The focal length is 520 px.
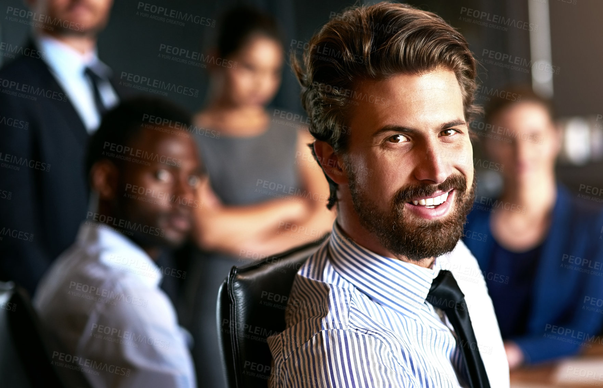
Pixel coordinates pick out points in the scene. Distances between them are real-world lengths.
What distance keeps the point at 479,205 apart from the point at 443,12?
4.07ft

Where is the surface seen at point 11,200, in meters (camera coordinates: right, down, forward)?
(-1.37, 0.03, 2.44)

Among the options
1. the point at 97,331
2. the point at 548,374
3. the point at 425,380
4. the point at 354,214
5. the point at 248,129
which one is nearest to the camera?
the point at 425,380

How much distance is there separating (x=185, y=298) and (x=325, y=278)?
1.88 meters

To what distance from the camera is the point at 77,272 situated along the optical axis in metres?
2.00

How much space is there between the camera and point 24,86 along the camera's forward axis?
2457 millimetres

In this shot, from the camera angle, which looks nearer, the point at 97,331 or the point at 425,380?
the point at 425,380

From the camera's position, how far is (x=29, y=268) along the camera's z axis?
2.44 meters

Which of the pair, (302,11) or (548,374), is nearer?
(548,374)

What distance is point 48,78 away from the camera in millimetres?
2469

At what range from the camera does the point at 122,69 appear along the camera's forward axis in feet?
8.97

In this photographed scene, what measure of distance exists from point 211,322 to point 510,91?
2.05 meters

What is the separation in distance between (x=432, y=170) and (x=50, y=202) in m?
2.13

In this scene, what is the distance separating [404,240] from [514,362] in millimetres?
1758

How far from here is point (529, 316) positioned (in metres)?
2.58

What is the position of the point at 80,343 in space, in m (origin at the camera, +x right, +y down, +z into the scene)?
(-0.87, 0.59, 2.03)

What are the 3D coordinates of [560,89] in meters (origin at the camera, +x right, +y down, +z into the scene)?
(1.58, -0.64, 3.15)

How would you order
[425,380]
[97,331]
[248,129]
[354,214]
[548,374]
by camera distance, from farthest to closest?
[248,129] → [548,374] → [97,331] → [354,214] → [425,380]

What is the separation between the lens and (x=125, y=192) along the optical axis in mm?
2291

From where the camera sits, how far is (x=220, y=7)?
9.45 ft

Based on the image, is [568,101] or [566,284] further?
[568,101]

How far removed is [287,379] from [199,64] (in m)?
2.26

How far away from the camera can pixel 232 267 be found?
1.03 meters
